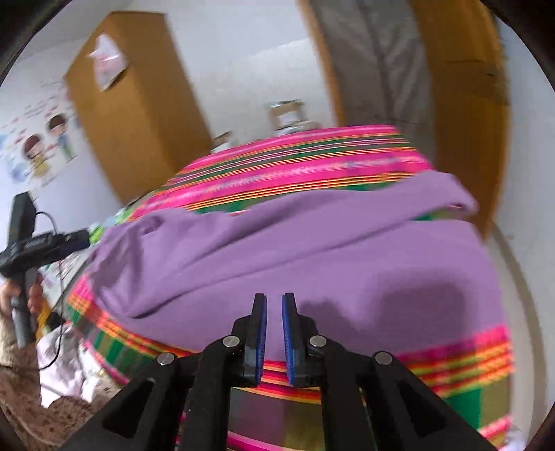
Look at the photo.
> Is the wardrobe at (139, 103) nearer the camera than the point at (310, 298), or is it the reverse?
the point at (310, 298)
> Is the point at (120, 169) nearer the camera than the point at (179, 238), or is it the reverse?
the point at (179, 238)
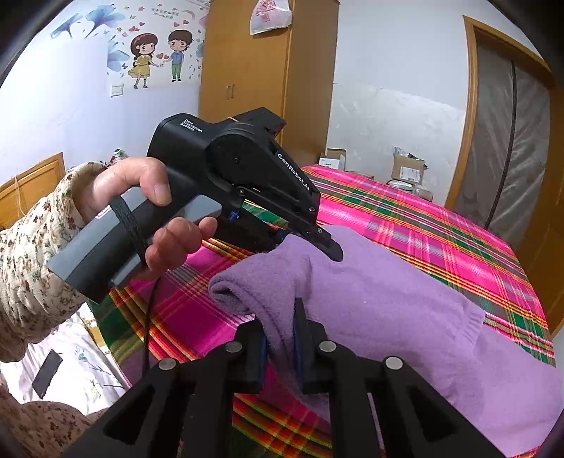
> Is the plaid bedspread at (422, 218) nearer the camera than the point at (368, 112), or is it the reverse?
the plaid bedspread at (422, 218)
> Is the point at (411, 206) nearer the camera than the point at (434, 197), or is it the reverse?
the point at (411, 206)
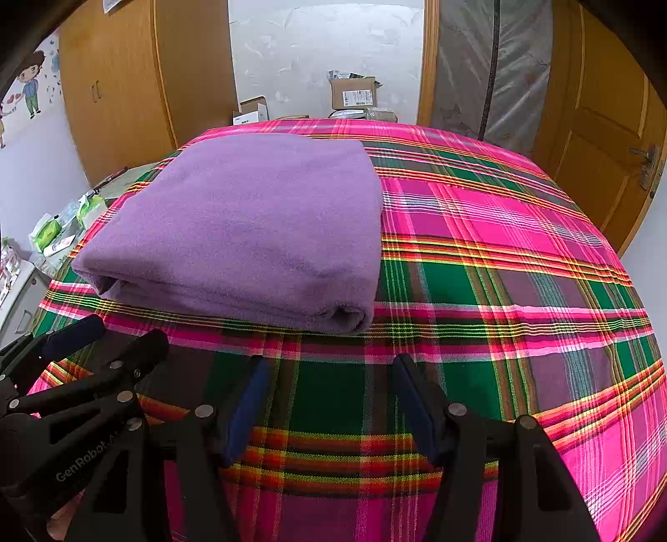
> Is the point at (303, 110) nearer the camera than the cover at (520, 292), or is it the reverse?
the cover at (520, 292)
> Is the point at (430, 498) nearer the camera than the point at (302, 332), or is it the reverse?
the point at (430, 498)
